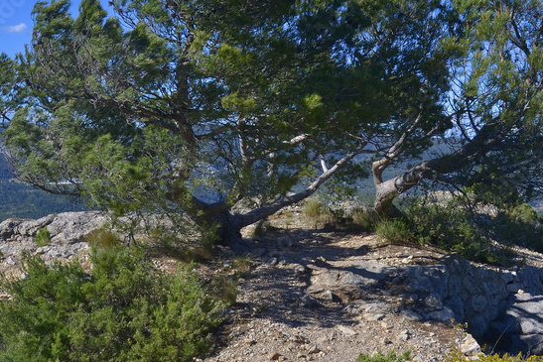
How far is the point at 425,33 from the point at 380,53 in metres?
1.08

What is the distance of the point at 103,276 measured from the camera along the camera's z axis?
8357 millimetres

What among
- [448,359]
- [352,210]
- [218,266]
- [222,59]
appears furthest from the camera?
[352,210]

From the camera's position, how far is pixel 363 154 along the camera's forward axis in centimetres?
1286

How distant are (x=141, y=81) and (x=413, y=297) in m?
5.70

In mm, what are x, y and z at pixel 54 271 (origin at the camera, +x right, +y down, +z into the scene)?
(-3261, 1341, 8807)

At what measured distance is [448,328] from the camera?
28.7ft

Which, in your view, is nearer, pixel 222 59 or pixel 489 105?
pixel 222 59

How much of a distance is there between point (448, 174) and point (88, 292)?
7959mm

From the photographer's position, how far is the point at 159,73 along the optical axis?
8.94m

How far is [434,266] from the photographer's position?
34.8 feet

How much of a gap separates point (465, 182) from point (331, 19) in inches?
183

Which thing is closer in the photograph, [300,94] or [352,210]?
[300,94]

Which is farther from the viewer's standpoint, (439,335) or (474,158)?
(474,158)

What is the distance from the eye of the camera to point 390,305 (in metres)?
9.03

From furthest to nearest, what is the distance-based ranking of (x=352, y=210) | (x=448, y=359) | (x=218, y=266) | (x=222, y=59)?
(x=352, y=210), (x=218, y=266), (x=222, y=59), (x=448, y=359)

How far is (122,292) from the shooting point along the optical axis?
8.30 metres

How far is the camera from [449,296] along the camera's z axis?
1036 centimetres

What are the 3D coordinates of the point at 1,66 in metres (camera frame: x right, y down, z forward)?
(-4.68, -2.00, 9.94)

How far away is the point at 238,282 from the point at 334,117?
325cm

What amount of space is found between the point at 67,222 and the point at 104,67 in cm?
635

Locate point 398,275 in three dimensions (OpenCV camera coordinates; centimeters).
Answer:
(228, 168, 1010)

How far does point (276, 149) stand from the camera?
9.44 m
